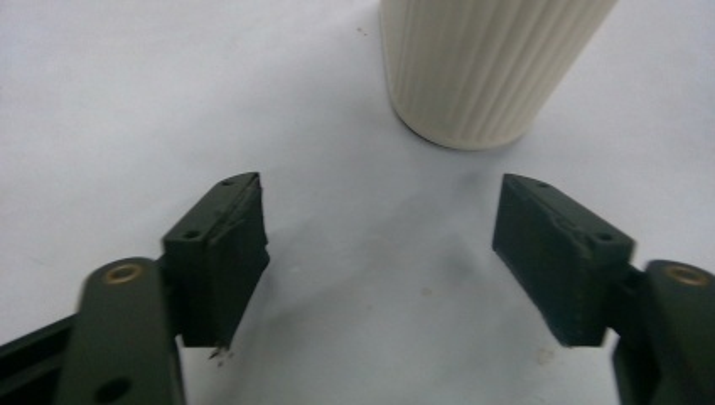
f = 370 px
In camera coordinates, the surface at (243, 157) has a depth of 13.0 cm.
In camera coordinates, the surface at (437, 280) has a depth of 11.3 cm.
In camera coordinates, the surface at (83, 159) has a depth of 12.9 cm.
In camera coordinates, the surface at (53, 338) has a depth of 6.1 cm.
In camera coordinates, the surface at (591, 223) has a depth of 7.3 cm.
In camera coordinates, the surface at (223, 365) has a depth of 10.2 cm.
